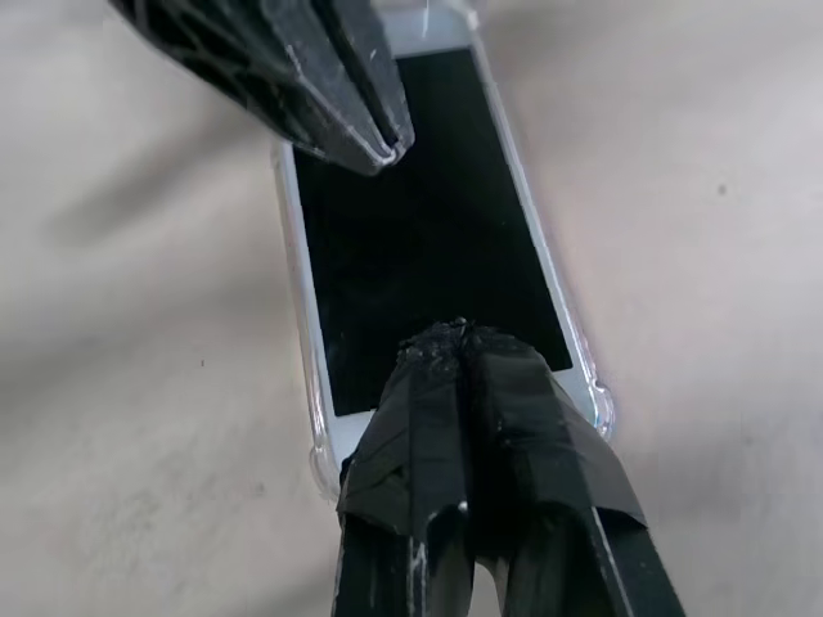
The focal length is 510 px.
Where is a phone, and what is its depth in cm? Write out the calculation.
Pixel: (378, 283)
Endpoints: (291, 269), (536, 215)
Size in the image = sqrt((536 - 291)^2 + (269 - 215)^2) = 251 px
Real size: about 5.9 cm
Depth = focal length * real size / size in the image = 510 * 5.9 / 251 = 12.0 cm
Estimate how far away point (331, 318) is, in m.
0.110
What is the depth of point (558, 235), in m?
0.121
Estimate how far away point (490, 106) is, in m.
0.131
